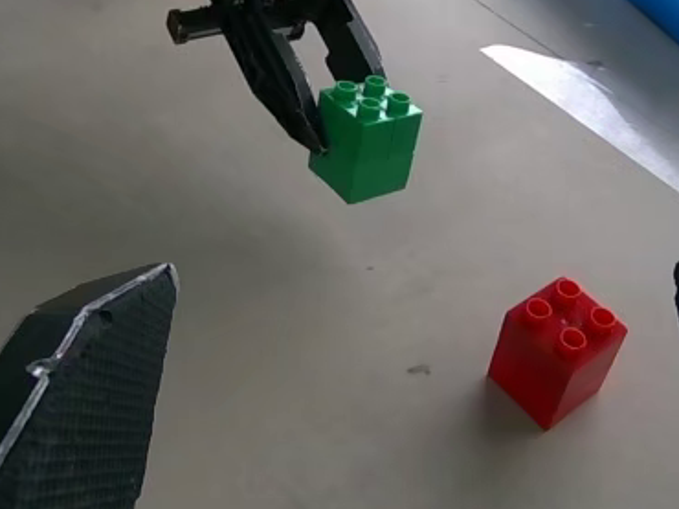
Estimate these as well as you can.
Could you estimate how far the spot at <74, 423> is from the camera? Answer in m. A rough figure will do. 0.07
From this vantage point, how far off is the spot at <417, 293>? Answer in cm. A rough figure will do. 29
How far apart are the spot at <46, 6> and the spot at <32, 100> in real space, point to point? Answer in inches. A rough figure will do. 4
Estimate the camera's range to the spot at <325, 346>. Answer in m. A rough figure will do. 0.27
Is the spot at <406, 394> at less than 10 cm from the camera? No.
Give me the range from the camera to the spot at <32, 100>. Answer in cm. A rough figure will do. 36
